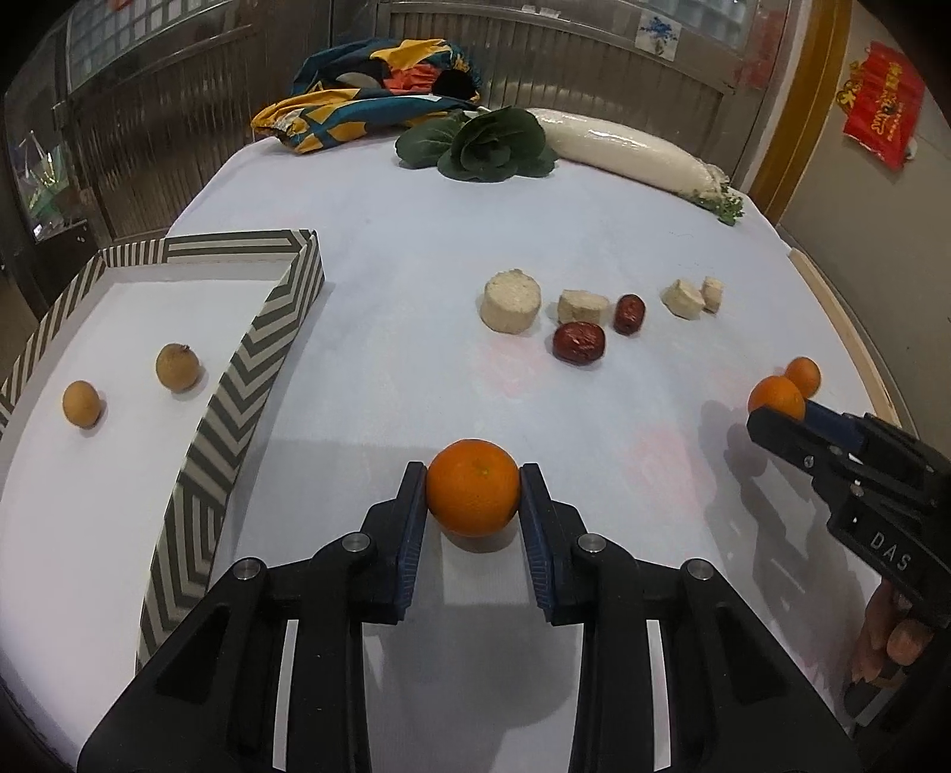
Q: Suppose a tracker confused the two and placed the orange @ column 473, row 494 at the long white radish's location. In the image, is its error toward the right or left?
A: Right
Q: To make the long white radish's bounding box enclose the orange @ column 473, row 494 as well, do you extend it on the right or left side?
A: Left
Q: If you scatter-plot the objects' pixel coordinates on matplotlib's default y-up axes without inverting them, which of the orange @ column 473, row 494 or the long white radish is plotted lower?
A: The long white radish
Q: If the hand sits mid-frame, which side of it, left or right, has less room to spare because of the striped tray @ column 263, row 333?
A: Left
